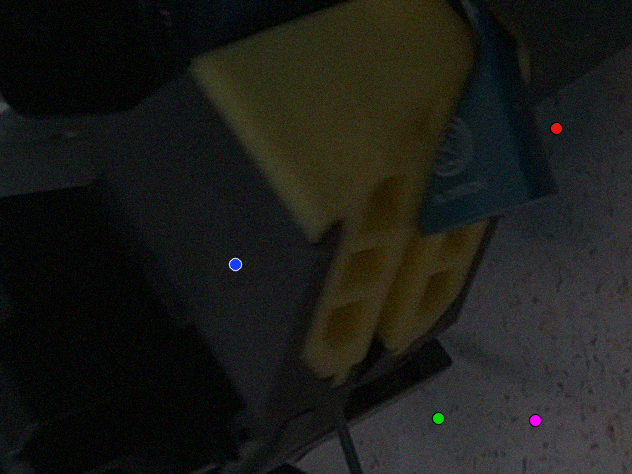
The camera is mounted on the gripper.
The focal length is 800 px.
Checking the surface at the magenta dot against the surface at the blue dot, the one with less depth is the surface at the blue dot.
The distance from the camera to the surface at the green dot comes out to 296 millimetres.
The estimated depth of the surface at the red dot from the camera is 218 millimetres.
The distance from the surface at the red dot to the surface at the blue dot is 129 millimetres.
